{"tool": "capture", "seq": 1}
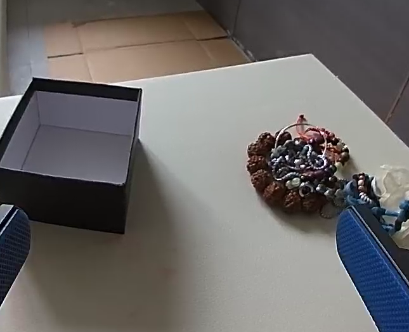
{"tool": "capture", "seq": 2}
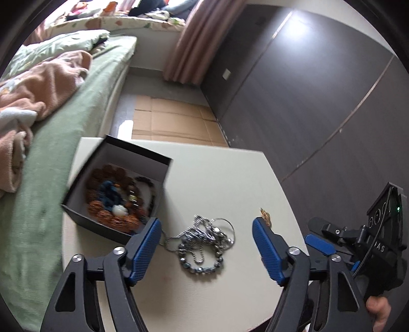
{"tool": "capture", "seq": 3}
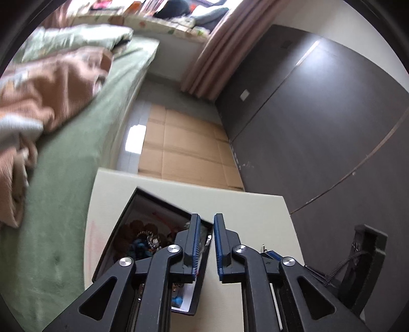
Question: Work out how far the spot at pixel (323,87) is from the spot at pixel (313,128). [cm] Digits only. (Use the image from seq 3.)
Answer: 26.1

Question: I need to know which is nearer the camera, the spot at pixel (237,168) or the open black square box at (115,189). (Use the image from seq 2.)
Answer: open black square box at (115,189)

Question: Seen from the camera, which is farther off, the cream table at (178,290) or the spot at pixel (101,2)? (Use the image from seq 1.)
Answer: spot at pixel (101,2)

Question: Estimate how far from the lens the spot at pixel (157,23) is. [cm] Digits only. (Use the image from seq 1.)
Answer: 141.0

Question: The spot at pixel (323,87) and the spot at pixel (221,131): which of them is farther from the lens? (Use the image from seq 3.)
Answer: spot at pixel (221,131)

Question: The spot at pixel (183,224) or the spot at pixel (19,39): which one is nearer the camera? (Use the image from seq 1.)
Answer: spot at pixel (183,224)

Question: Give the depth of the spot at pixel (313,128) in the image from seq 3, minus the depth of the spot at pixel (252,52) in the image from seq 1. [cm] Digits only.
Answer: -65.6

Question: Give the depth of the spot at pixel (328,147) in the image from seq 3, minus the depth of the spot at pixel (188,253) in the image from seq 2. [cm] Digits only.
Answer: 35.8

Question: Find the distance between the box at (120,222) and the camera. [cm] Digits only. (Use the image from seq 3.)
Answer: 14.1

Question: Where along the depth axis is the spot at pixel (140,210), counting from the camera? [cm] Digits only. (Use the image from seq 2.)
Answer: 17.3

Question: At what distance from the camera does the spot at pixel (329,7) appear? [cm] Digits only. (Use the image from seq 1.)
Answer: 90.5

